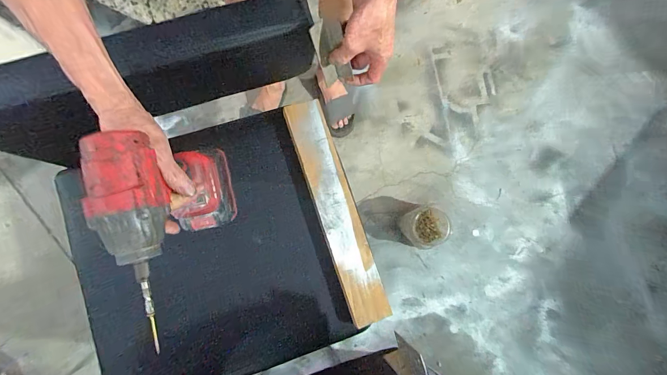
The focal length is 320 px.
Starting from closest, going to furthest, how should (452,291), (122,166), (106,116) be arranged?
(122,166) < (106,116) < (452,291)

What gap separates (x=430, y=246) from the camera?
0.976 meters

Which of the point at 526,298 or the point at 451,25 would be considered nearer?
the point at 526,298

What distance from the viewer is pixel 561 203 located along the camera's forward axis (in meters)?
1.124

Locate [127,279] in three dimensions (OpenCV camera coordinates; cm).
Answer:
(-41.3, 18.4, 64.7)

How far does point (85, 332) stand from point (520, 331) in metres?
1.421

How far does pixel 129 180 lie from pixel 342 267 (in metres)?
0.406

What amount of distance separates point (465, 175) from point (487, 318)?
0.483 m

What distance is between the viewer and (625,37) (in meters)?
1.231

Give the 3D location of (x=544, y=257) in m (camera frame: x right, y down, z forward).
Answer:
(0.714, 0.236, 1.093)

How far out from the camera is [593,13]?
49.30 inches

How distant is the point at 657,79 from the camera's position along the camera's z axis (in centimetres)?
114.5

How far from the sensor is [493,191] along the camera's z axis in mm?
1128

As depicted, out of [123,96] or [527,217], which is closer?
[123,96]

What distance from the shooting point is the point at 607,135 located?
1138mm

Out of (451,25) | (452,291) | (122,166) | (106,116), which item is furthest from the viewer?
(451,25)

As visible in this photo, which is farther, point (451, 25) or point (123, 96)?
point (451, 25)

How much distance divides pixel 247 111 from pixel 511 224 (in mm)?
1014

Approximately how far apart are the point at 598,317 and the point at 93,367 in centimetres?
163.3

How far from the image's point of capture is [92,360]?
102.3 centimetres

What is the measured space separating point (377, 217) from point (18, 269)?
4.072ft

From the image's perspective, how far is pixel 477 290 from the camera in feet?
3.568

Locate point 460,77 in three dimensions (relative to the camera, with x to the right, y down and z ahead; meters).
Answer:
(0.469, -0.408, 1.200)
